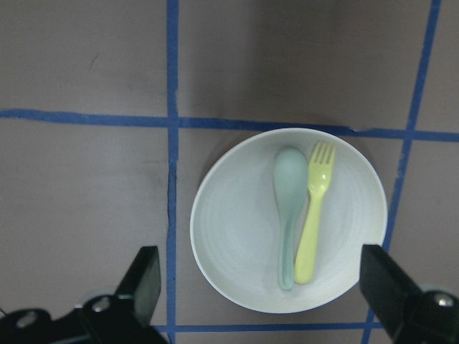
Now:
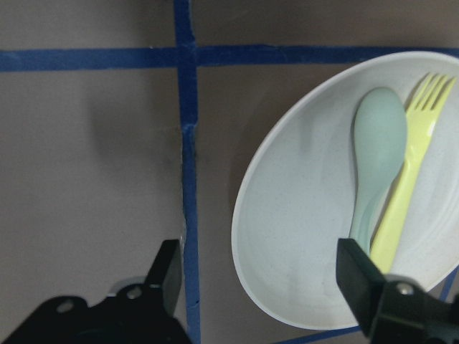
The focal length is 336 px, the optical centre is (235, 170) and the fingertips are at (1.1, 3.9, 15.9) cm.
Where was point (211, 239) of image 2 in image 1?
[184, 235]
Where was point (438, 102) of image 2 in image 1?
[330, 160]
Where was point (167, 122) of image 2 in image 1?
[160, 157]
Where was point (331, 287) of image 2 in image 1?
[268, 283]
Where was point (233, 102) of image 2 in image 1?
[198, 149]
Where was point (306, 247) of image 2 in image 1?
[248, 250]
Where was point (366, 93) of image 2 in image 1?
[282, 150]
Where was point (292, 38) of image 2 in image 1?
[234, 115]
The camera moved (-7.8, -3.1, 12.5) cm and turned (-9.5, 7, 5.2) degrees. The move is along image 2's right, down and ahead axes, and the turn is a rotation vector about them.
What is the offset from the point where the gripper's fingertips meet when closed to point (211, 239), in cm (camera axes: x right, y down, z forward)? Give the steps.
Match in image 1: (184, 235)
Lens distortion: small
With the camera's turn undone = (184, 235) rotated by (9.5, -7, -5.2) degrees = (146, 186)
Shift in x = 146 - 211 = -65 px
Pixels from centre = 146 - 235 = -89 px
Depth = (focal length * move right - pixels from centre * move ahead) / shift = (336 * (-7.8) - (-89) * 12.5) / (-65) = (-2620.8 - (-1112.5)) / (-65) = -1508.3 / (-65) = 23.2 cm
Right of the camera = (x - centre x) * depth / focal length = (211 - 235) * 23.2 / 336 = -1.7 cm
Down from the camera = (y - centre y) * depth / focal length = (239 - 170) * 23.2 / 336 = 4.8 cm
Offset = (right, down, depth) - fingertips = (-1.7, 4.8, 23.2) - (1.1, 3.9, 15.9) = (-2.8, 0.9, 7.3) cm
Would closing now pinch that exact spot? no
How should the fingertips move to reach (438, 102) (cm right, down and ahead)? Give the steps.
Match in image 1: (330, 160)
Lens distortion: small
With the camera's turn undone = (330, 160) rotated by (9.5, -7, -5.2) degrees = (285, 98)
Shift in x = 285 - 438 = -153 px
Pixels from centre = 285 - 235 = 50 px
Depth = (focal length * move right - pixels from centre * move ahead) / shift = (336 * (-7.8) - 50 * 12.5) / (-153) = (-2620.8 - 625) / (-153) = -3245.8 / (-153) = 21.2 cm
Right of the camera = (x - centre x) * depth / focal length = (438 - 235) * 21.2 / 336 = 12.8 cm
Down from the camera = (y - centre y) * depth / focal length = (102 - 170) * 21.2 / 336 = -4.3 cm
Offset = (right, down, depth) - fingertips = (12.8, -4.3, 21.2) - (1.1, 3.9, 15.9) = (11.7, -8.2, 5.3) cm
Would closing now pinch that exact spot? no
